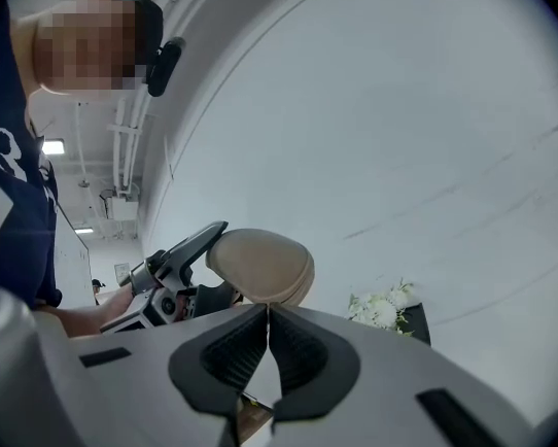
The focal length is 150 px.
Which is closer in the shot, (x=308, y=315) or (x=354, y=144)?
(x=308, y=315)

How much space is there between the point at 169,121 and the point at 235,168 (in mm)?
1789

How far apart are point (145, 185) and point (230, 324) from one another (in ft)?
12.213

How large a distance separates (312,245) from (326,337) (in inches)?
17.09

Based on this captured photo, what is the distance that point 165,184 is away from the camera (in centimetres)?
159.4

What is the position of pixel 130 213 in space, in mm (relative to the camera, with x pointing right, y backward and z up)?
(-3449, -2742, 265)

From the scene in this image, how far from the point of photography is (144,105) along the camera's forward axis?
41.23 inches

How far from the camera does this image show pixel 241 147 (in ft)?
2.250

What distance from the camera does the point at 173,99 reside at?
4.824 ft

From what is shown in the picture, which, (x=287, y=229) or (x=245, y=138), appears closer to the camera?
(x=287, y=229)

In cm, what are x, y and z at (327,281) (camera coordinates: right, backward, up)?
(15.4, -45.8, -18.0)

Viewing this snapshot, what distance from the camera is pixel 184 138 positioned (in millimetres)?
1159

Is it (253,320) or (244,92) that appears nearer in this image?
(253,320)

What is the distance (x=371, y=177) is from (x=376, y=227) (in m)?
0.129

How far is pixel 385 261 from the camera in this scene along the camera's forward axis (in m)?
0.357

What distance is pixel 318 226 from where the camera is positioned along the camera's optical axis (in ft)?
1.558

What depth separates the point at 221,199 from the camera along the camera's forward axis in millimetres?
806
